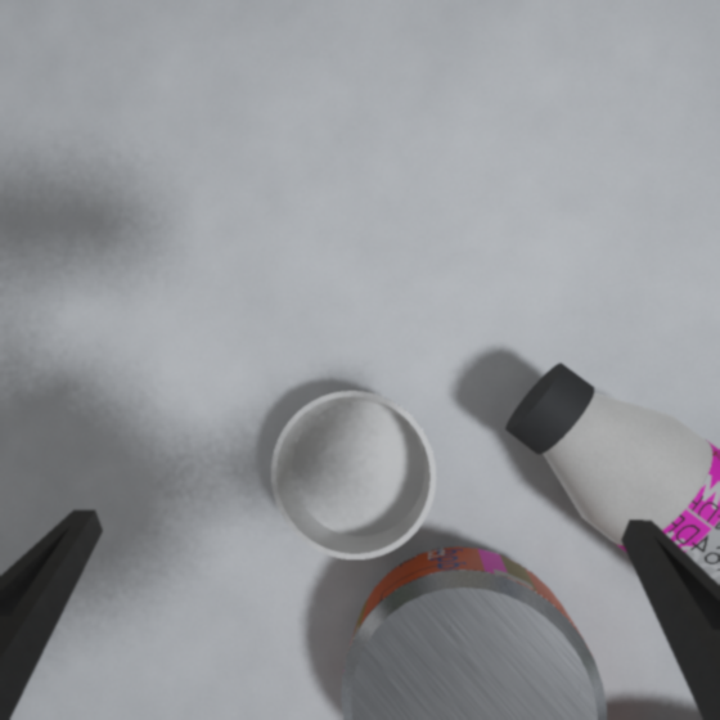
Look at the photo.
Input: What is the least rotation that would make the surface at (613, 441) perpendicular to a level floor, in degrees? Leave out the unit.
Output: 68
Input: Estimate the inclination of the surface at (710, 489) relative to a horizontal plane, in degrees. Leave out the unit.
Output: 19
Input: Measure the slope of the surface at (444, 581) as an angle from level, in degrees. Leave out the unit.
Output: 45
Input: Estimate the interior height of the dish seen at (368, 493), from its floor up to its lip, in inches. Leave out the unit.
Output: 0.6
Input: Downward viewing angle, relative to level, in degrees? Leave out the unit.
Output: 82
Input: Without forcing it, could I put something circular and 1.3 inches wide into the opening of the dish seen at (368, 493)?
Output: yep
